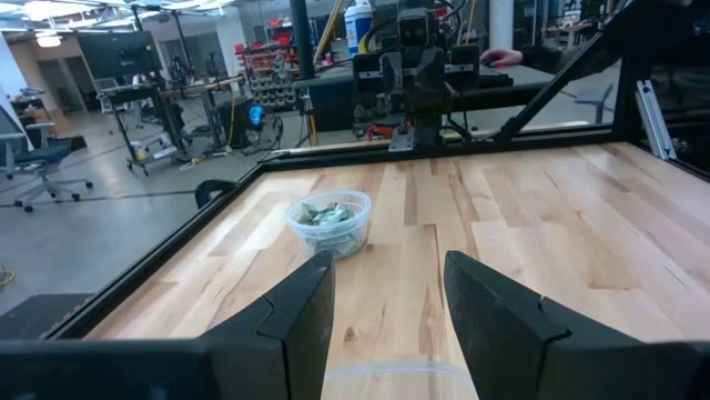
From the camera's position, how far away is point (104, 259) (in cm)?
204.8

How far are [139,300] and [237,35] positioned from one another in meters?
4.155

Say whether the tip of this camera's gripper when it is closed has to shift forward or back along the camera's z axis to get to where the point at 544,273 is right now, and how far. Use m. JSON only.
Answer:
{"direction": "forward", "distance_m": 0.232}

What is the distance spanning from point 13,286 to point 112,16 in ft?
9.743

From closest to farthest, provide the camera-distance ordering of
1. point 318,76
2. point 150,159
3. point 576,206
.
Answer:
point 576,206
point 318,76
point 150,159

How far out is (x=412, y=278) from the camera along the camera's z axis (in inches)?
13.89

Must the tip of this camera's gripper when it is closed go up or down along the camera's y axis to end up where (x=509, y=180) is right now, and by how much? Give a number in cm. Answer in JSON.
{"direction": "up", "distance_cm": 5.3}

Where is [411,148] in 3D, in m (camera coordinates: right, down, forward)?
(0.097, -0.102, 0.662)

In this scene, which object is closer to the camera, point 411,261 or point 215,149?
point 411,261

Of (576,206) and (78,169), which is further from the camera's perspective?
(78,169)

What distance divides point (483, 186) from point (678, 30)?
43.5cm

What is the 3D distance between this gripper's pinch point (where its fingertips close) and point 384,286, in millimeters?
246

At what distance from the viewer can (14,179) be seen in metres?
3.570

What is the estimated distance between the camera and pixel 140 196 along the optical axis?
2788 millimetres

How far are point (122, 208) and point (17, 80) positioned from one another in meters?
2.450

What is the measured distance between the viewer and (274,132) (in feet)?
12.091

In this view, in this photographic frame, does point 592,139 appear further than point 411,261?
Yes

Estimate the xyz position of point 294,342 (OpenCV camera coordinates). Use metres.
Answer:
(-0.011, 0.024, 0.063)

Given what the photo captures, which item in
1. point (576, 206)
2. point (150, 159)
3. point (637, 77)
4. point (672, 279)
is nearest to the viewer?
point (672, 279)

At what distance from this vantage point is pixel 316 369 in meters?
0.081

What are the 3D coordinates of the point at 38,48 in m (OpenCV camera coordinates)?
(-3.442, -1.669, 3.828)

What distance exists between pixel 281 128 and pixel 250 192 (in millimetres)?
3115

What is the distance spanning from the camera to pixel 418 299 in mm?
324

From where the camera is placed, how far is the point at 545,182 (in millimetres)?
506

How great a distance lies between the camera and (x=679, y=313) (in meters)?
0.277

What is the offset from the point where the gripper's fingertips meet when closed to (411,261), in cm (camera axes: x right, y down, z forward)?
(4.5, 4.2, 26.8)

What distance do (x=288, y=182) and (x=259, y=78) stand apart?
3396 millimetres
